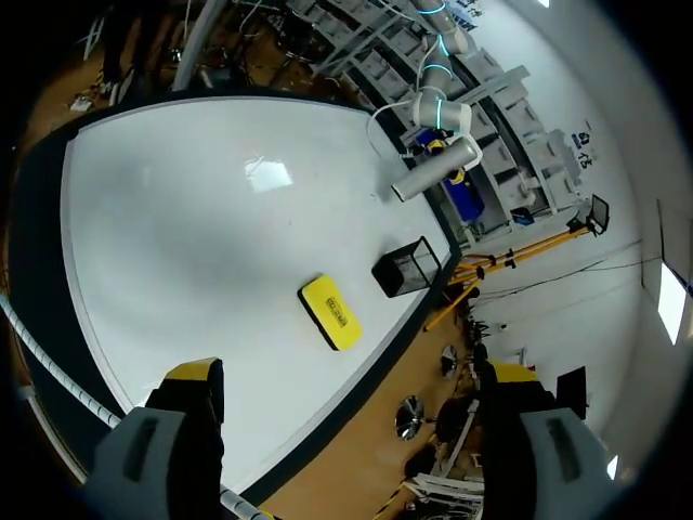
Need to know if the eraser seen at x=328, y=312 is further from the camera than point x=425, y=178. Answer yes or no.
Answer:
No
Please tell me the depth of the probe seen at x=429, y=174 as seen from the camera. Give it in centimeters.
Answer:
About 39.6 cm from the camera.
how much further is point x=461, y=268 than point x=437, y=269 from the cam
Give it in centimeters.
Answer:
Something like 143.1 cm.
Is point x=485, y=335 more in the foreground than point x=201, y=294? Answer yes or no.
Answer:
No
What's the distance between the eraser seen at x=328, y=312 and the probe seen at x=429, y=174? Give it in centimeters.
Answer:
Straight line: 31.1 cm.
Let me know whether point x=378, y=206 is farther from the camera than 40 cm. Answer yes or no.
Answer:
Yes
